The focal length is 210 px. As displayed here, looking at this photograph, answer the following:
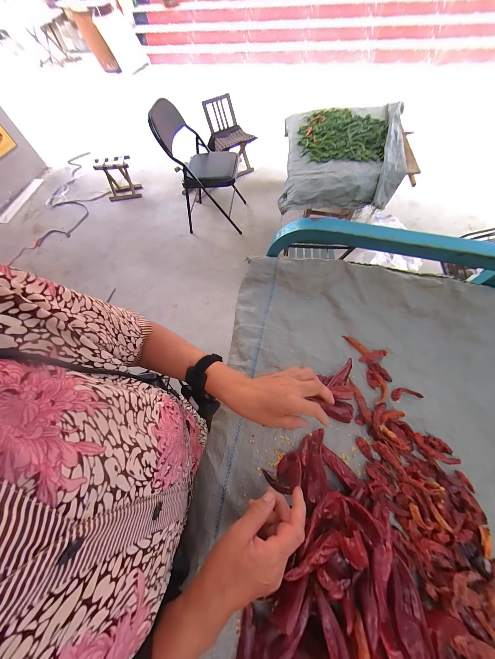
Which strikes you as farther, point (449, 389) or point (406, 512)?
point (449, 389)

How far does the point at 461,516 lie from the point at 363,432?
0.158 m

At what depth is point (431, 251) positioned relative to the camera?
39.4cm

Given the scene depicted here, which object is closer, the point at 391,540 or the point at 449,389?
the point at 391,540

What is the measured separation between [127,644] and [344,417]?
353mm

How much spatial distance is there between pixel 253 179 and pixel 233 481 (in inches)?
100.31

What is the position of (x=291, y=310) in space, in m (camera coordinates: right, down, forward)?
(0.101, -0.044, 0.474)

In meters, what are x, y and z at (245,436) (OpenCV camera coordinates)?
(-0.003, 0.192, 0.373)

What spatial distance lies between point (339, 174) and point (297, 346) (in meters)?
1.505

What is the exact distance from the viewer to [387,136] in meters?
1.411

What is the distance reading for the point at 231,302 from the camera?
1544 mm

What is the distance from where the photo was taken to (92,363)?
0.229m

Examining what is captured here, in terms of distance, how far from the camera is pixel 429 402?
38.4 cm

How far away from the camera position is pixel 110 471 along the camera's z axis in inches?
7.12

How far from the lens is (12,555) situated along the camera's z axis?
0.388 feet

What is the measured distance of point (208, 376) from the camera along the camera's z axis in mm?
313

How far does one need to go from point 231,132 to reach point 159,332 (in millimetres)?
2328

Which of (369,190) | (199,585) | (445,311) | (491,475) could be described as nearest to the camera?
(199,585)

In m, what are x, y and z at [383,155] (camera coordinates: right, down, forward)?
(0.905, -1.161, 1.388)

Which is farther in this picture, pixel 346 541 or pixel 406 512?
pixel 406 512

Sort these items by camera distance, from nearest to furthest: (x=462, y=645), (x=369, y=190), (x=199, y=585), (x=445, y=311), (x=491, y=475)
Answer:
(x=199, y=585) → (x=462, y=645) → (x=491, y=475) → (x=445, y=311) → (x=369, y=190)

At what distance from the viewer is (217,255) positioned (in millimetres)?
1730

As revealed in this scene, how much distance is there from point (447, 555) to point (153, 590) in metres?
0.386
